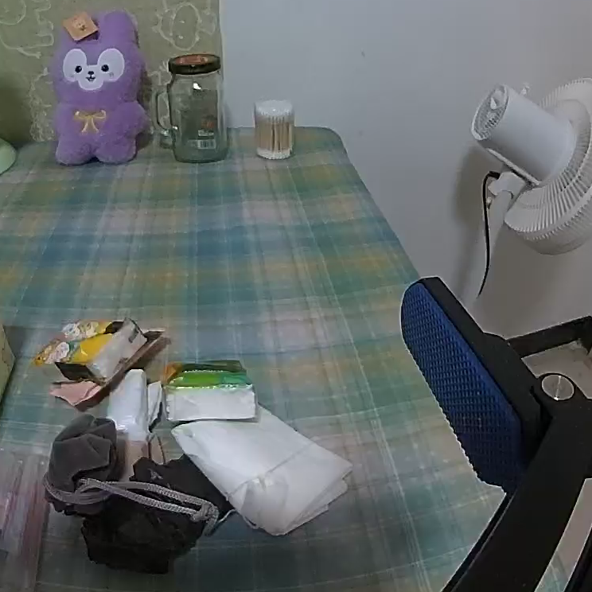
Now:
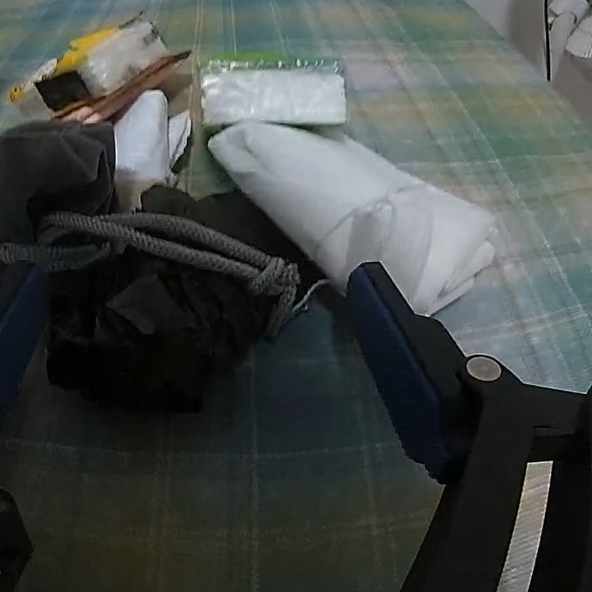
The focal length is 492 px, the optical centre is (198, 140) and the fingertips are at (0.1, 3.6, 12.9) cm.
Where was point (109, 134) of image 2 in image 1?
[112, 427]
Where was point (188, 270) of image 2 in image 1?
[159, 511]
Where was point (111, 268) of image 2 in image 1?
[118, 505]
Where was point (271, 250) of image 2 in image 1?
[204, 495]
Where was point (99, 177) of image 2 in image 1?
[109, 462]
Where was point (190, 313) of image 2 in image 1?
[160, 532]
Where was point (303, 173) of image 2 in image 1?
[223, 457]
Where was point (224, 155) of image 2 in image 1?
[180, 441]
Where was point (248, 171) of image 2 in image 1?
[193, 454]
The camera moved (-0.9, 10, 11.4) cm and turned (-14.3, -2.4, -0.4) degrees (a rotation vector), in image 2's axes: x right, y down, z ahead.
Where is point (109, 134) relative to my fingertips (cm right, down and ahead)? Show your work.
Match in image 1: (112, 427)
Lens distortion: too large to triangulate
Estimated depth ~ 16.0 cm
Right of the camera = (x - centre x) * depth / focal length = (109 - 198) * 16.0 / 492 = -2.9 cm
Down from the camera = (y - centre y) * depth / focal length = (134 - 140) * 16.0 / 492 = -0.2 cm
From the fingertips = (right, down, depth) - fingertips = (-2.9, -0.2, 16.0) - (0.1, 3.6, 12.9) = (-3.0, -3.8, 3.1) cm
Between the fingers? no
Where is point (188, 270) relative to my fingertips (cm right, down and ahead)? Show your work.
Match in image 1: (159, 511)
Lens distortion: too large to triangulate
Estimated depth ~ 12.5 cm
Right of the camera = (x - centre x) * depth / focal length = (188 - 198) * 12.5 / 492 = -0.3 cm
Down from the camera = (y - centre y) * depth / focal length = (270 - 140) * 12.5 / 492 = 3.3 cm
From the fingertips = (right, down, depth) - fingertips = (-0.3, 3.3, 12.5) - (0.1, 3.6, 12.9) = (-0.4, -0.3, -0.4) cm
Between the fingers? yes
